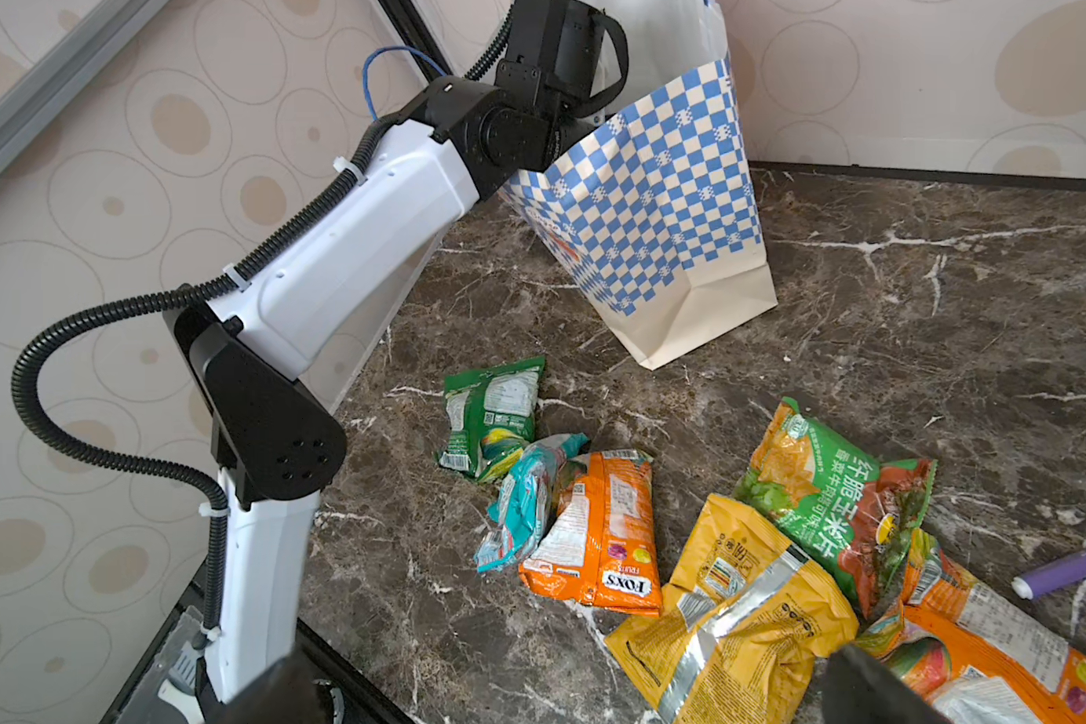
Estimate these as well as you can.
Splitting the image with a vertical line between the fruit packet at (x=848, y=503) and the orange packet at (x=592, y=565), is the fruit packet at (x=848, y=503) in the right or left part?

right

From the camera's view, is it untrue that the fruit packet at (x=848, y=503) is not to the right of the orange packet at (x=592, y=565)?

yes

